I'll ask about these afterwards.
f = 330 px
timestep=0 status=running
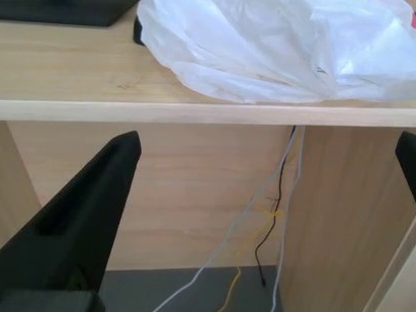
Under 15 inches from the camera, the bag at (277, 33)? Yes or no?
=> Yes.
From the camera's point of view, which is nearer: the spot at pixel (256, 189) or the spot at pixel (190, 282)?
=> The spot at pixel (256, 189).
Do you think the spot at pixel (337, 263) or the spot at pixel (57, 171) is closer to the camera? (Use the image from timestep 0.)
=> The spot at pixel (337, 263).
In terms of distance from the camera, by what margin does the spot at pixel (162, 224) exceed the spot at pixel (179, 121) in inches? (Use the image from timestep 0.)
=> Approximately 30.1 inches.
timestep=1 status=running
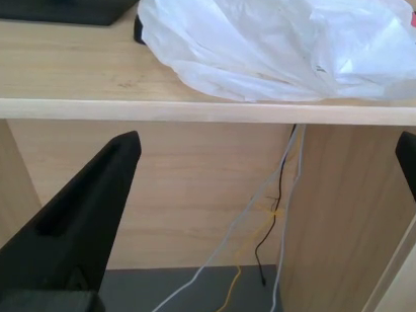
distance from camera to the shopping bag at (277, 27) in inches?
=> Approximately 8.9 inches.
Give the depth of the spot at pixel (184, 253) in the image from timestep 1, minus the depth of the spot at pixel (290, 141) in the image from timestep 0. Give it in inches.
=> 11.8 inches.
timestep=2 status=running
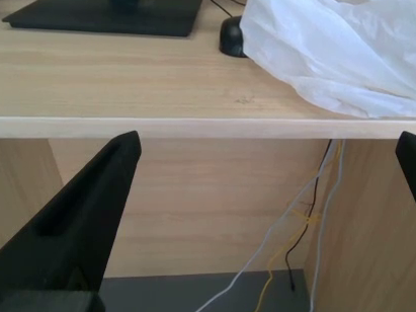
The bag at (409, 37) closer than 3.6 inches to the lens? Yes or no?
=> No.
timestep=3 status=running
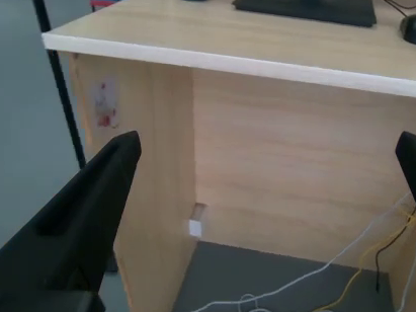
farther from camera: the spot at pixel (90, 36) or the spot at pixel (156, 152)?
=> The spot at pixel (156, 152).
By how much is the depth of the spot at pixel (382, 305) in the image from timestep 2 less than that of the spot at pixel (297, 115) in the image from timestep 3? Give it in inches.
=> 8.7 inches.
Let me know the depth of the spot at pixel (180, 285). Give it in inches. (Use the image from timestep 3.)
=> Approximately 44.9 inches.
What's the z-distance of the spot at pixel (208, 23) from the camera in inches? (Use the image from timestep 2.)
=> Approximately 18.4 inches.
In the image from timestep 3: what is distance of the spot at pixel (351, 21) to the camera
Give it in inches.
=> Approximately 17.9 inches.
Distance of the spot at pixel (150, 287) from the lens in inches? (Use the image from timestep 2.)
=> Approximately 44.6 inches.
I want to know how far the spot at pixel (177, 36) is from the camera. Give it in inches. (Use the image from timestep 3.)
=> Approximately 16.1 inches.
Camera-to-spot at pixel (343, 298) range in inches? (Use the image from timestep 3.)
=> Approximately 42.0 inches.
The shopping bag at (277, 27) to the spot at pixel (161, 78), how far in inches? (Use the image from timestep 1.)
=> Approximately 5.2 inches.
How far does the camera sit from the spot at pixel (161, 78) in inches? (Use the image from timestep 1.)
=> Approximately 12.6 inches.
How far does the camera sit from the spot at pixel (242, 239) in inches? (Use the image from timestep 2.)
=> Approximately 41.9 inches.
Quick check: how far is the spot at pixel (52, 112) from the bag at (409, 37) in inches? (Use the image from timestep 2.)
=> Approximately 11.1 inches.
